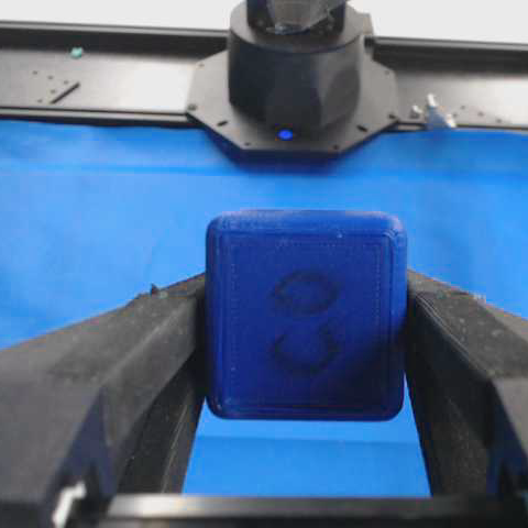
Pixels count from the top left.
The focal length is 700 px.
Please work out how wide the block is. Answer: I'd say 39 mm.
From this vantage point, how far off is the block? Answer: It's about 136 mm away.
